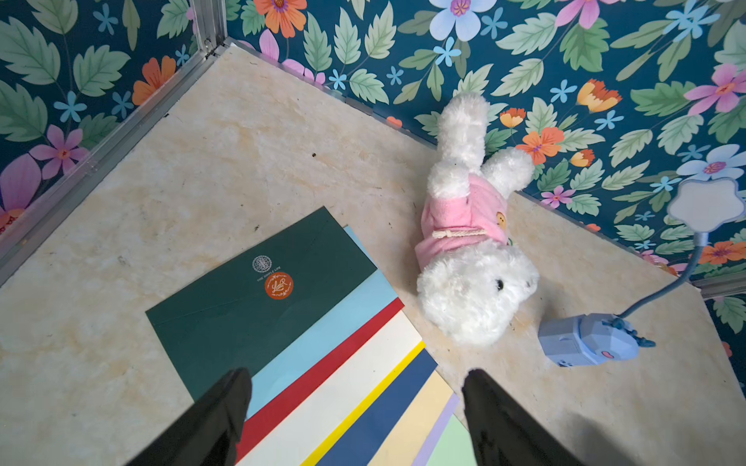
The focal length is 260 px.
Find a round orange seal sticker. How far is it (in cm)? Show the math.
Pixel: (278, 285)
Edge pixels: (265, 286), (293, 286)
Size in pixels = 293 - 265 = 28 px
True size ≈ 3.1 cm
Depth = focal length * true size / size in pixels = 260 * 3.1 / 28 = 28.8 cm
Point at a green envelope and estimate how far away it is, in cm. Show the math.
Pixel: (221, 326)
Edge pixels: (236, 256), (291, 343)
Size in pixels = sqrt((291 - 236)^2 + (343 - 256)^2) = 103 px
True size ≈ 11.0 cm
Depth = focal length * true size / size in pixels = 260 * 11.0 / 103 = 27.8 cm
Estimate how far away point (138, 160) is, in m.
0.309
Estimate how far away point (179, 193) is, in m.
0.307
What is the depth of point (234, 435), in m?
0.070
